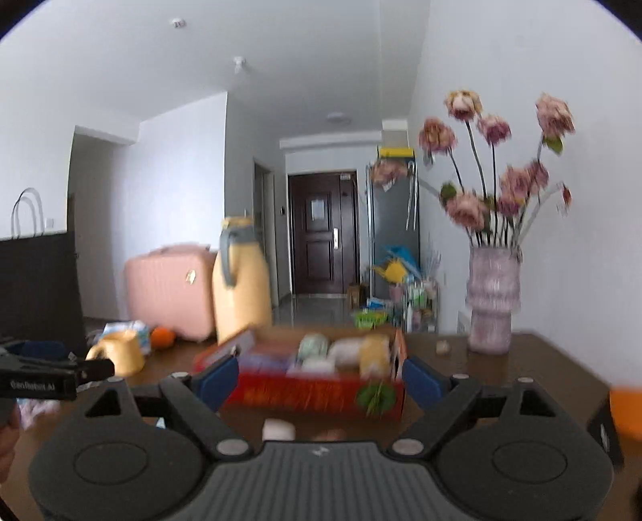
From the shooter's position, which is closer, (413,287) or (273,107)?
(413,287)

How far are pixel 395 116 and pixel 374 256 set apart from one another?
189.6 centimetres

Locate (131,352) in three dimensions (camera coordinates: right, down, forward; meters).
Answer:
(-0.405, 0.134, 0.529)

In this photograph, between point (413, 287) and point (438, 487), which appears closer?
point (438, 487)

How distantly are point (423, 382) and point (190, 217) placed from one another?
128.48 inches

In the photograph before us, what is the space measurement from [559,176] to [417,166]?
2.60 m

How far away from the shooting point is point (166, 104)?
2.61 meters

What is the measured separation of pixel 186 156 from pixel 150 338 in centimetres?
289.3

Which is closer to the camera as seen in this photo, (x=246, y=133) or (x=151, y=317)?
(x=151, y=317)

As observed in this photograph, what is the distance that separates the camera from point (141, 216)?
9.969 ft

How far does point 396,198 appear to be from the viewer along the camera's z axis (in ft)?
9.94

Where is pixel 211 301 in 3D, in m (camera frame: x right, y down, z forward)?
(-0.281, 0.030, 0.722)

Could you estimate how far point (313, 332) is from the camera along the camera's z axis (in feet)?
2.04

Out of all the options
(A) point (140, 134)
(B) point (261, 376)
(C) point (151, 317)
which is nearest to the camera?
(B) point (261, 376)

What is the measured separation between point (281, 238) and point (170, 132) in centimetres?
246.2

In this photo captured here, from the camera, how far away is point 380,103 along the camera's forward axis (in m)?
2.95

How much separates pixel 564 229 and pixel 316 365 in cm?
65.6

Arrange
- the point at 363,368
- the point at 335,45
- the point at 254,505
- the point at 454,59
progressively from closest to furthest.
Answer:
the point at 254,505
the point at 363,368
the point at 454,59
the point at 335,45

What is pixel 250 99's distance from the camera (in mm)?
2907

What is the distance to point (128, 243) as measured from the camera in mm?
3131

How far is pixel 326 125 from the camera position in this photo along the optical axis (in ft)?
12.85

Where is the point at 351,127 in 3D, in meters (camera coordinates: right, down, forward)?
(0.433, -2.434, 4.004)

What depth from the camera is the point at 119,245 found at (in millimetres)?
3169
